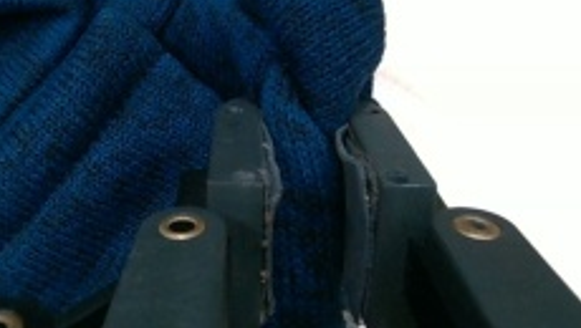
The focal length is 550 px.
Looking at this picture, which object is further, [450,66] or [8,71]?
[450,66]

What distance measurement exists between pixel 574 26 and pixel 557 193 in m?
0.061

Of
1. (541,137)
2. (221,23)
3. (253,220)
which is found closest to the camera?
(253,220)

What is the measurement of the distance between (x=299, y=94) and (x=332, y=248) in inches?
1.02

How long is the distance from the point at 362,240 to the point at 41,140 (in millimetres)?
62

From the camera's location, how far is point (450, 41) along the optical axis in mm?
180

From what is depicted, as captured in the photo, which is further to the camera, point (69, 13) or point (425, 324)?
point (69, 13)

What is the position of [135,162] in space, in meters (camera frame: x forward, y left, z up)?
(0.104, 0.030, 0.000)

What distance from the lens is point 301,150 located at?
3.54 inches

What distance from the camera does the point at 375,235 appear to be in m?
0.079

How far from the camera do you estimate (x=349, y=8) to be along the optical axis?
0.092 metres

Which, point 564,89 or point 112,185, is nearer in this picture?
point 112,185

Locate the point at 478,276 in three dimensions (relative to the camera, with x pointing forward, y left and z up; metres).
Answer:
(0.064, -0.021, -0.012)

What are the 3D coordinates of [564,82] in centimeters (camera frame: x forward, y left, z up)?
(17.8, -8.6, 2.6)

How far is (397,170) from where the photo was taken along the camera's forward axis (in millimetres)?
78

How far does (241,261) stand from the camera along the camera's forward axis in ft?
0.251

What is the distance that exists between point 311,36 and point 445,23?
0.107m

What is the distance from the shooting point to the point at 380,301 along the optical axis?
0.081 meters

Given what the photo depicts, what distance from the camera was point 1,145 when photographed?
0.337 feet

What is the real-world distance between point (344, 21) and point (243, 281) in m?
0.045

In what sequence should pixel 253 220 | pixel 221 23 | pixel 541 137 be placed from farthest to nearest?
pixel 541 137 → pixel 221 23 → pixel 253 220

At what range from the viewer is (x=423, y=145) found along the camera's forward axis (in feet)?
0.546

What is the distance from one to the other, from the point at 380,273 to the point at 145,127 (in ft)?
0.172
